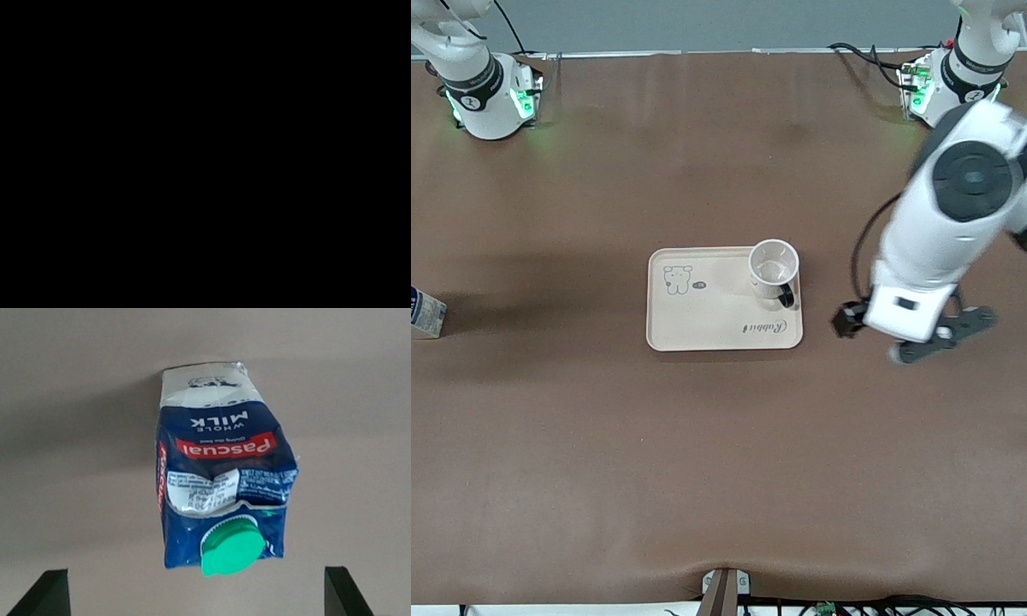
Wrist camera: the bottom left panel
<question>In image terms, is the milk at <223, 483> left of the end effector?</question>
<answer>no</answer>
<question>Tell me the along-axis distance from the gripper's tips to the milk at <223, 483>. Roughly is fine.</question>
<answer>4 centimeters</answer>
